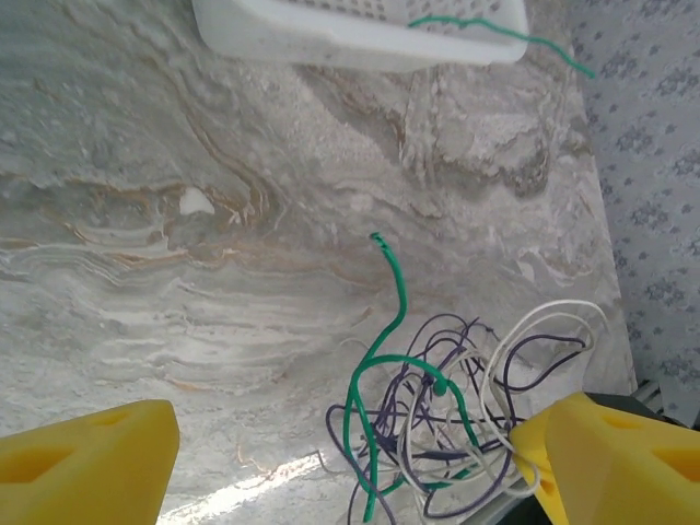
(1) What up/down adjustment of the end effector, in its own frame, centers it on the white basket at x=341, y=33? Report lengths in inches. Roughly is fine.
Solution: You'd move 3 in up.
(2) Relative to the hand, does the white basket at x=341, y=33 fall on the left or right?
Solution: Looks like left.
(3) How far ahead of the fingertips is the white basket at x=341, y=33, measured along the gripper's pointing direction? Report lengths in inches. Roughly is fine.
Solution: 7 in forward.
